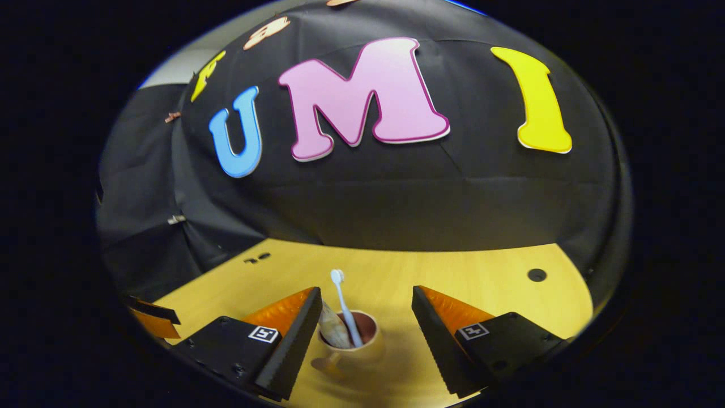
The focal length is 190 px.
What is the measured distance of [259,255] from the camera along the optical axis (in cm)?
60.4

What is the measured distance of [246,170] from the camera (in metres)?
0.48

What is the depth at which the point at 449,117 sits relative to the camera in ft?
0.90

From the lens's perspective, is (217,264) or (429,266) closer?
(429,266)

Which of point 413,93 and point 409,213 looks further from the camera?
point 409,213

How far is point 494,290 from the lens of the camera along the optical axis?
243 millimetres

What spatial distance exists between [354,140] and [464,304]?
0.36m

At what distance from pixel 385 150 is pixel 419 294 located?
306 millimetres

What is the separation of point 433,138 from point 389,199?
177 mm

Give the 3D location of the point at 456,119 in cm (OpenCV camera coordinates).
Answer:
(17.4, -19.1, 27.0)

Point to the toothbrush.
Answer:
(341, 300)

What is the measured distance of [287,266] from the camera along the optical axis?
510 millimetres

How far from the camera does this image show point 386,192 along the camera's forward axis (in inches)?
15.63

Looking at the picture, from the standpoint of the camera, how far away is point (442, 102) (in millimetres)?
263

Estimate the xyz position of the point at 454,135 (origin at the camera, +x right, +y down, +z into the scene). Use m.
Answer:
(0.172, -0.157, 0.287)

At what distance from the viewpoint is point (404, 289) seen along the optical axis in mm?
331

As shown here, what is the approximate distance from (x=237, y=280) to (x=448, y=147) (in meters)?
0.69

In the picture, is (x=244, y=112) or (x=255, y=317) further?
(x=244, y=112)
